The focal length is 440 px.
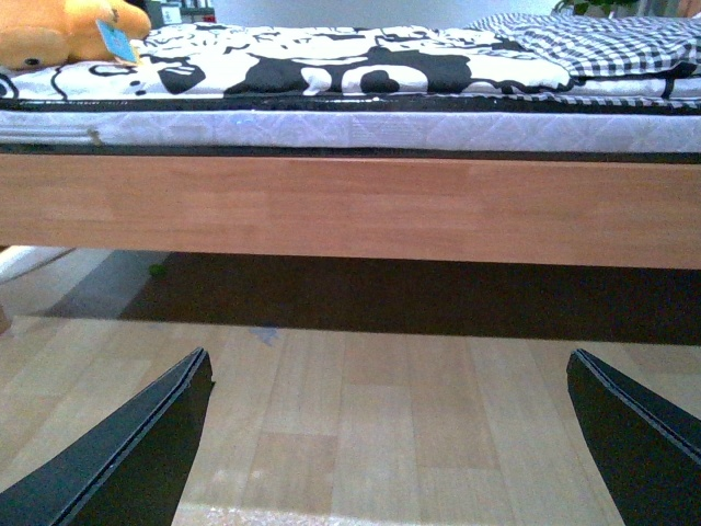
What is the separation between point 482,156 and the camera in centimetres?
65.6

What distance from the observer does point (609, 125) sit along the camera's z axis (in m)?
0.621

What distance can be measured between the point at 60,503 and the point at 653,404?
99 millimetres

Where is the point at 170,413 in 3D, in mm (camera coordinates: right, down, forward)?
(-34, 27, 81)

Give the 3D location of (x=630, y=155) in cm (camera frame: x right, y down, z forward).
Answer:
(41.4, -16.8, 64.0)

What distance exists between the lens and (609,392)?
0.086 meters

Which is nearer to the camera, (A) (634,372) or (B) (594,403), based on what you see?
(B) (594,403)

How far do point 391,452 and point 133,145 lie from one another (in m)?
0.638

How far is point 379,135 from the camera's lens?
652 mm

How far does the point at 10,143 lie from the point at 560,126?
859 mm

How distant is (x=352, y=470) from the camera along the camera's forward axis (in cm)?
66.2

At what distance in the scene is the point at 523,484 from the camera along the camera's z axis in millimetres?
629

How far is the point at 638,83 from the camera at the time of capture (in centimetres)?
65.7

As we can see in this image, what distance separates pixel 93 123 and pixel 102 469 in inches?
29.78

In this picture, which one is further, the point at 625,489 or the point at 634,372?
the point at 634,372

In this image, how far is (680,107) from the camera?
631 millimetres

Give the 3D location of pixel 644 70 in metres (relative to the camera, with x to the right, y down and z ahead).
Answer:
(0.454, -0.305, 0.667)

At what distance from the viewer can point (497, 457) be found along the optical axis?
0.678 metres

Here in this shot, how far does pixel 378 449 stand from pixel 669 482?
672 millimetres

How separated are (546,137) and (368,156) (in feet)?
0.860
